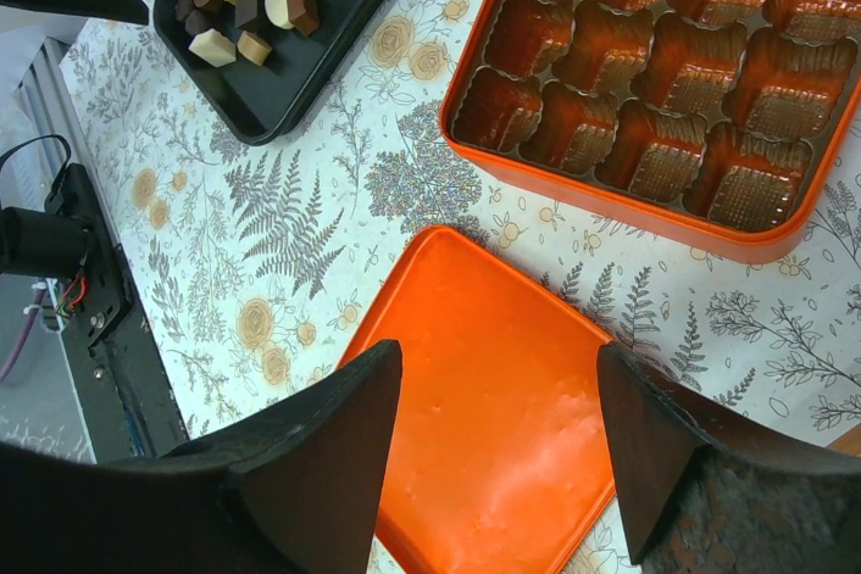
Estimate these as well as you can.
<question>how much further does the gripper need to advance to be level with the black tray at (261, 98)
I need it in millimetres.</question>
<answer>319 millimetres ahead.</answer>
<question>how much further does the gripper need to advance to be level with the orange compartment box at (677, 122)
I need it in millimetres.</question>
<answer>138 millimetres ahead.</answer>
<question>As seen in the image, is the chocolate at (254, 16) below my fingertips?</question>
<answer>No.</answer>
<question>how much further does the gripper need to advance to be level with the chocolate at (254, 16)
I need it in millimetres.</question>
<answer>360 millimetres ahead.</answer>
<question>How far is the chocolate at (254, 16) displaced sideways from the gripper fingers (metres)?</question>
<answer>Just about 0.201 metres to the left.</answer>
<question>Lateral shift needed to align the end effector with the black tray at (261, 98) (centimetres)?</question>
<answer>I'd say 19.9 centimetres to the left.</answer>
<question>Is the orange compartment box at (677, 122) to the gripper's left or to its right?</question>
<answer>Confirmed: right.</answer>
